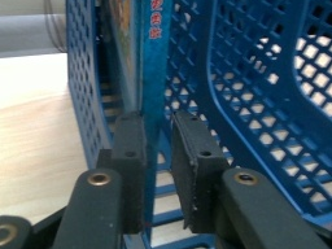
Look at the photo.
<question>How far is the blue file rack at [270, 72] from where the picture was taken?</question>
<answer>The camera is separated from the blue file rack at [270, 72] by 269 mm.</answer>
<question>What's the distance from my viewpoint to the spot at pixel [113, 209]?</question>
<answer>The z-distance from the camera to the spot at pixel [113, 209] is 60 mm.</answer>
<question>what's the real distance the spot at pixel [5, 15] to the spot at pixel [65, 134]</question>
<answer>From the spot at pixel [5, 15] to the spot at pixel [65, 134] it is 1362 mm.</answer>
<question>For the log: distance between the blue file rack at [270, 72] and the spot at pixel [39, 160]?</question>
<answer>The distance from the blue file rack at [270, 72] to the spot at pixel [39, 160] is 225 mm.</answer>
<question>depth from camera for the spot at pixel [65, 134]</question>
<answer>The depth at the spot at pixel [65, 134] is 270 mm.</answer>
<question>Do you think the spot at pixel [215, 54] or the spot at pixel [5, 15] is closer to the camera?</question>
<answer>Checking the spot at pixel [215, 54] against the spot at pixel [5, 15], the one with less depth is the spot at pixel [215, 54].</answer>
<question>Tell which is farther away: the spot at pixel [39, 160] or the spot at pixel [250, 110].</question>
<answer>Given the spot at pixel [39, 160] and the spot at pixel [250, 110], the farther one from the lens is the spot at pixel [250, 110].</answer>
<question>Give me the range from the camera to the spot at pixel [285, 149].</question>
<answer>The distance between the lens and the spot at pixel [285, 149] is 262 mm.</answer>
